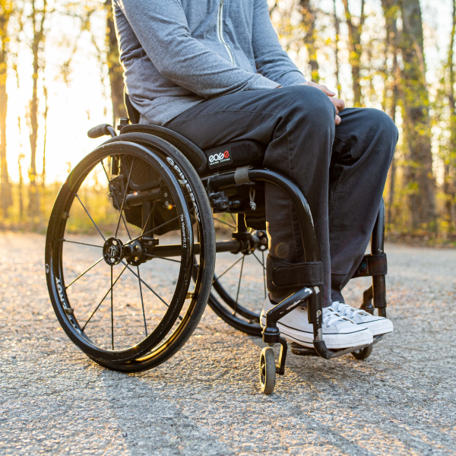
<question>please estimate depth for the white sneaker at <330, 327>
A: 3.4m
B: 1.6m
C: 7.1m</question>
<answer>B</answer>
<question>Quick one: is the black sweatpants at <311, 165> under 0.5m wide?
A: No
B: Yes</question>
<answer>B</answer>
<question>Grasp planning: width of the wheelchair at <178, 249>?
A: 0.6m
B: 0.3m</question>
<answer>A</answer>
<question>I need the width of the white sneaker at <330, 327>. No need to be exact.</question>
<answer>0.1m.</answer>
<question>How long is the wheelchair at <178, 249> from one end to the other?
A: 0.9m
B: 0.5m</question>
<answer>A</answer>
